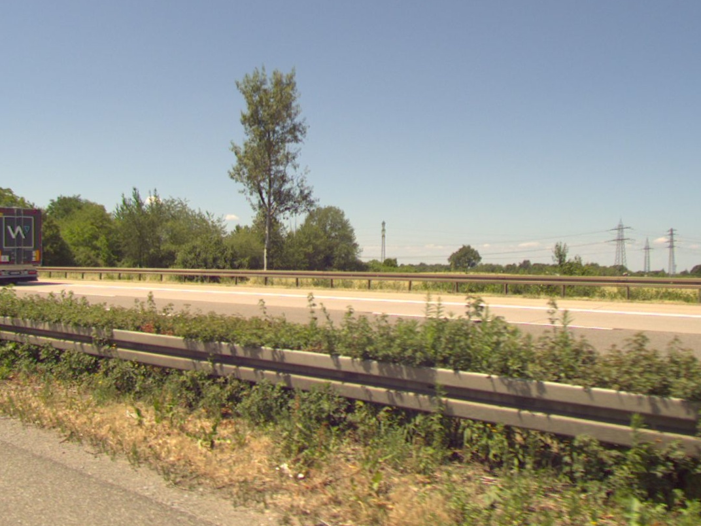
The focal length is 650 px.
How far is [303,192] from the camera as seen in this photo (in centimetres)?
3737

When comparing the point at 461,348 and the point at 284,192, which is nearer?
the point at 461,348

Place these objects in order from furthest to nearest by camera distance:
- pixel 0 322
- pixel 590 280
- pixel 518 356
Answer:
1. pixel 590 280
2. pixel 518 356
3. pixel 0 322

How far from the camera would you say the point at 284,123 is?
3259cm

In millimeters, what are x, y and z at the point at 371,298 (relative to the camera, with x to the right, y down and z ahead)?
(718, 1235, 23635)

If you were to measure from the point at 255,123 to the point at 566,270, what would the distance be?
16962mm

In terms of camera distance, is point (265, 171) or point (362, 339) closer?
point (362, 339)

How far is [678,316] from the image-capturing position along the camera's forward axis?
16.6 m

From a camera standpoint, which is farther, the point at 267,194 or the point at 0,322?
the point at 267,194

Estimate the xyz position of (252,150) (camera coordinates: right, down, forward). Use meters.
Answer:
(-5.08, -5.63, 33.18)

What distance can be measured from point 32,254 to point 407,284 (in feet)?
62.6

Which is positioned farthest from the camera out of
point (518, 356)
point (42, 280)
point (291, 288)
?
point (42, 280)

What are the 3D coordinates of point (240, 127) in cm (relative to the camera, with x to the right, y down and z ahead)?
(-604, -718, 3510)

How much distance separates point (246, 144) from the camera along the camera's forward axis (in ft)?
121

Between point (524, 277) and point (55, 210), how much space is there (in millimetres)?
23576

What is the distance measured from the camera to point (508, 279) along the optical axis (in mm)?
23353

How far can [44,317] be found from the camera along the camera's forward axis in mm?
7309

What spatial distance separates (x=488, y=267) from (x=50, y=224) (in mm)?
21844

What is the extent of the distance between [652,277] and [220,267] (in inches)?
899

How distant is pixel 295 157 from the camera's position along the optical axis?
120 ft

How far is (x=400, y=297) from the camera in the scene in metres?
24.1

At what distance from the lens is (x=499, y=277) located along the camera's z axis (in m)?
23.5

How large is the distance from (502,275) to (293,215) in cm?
1433
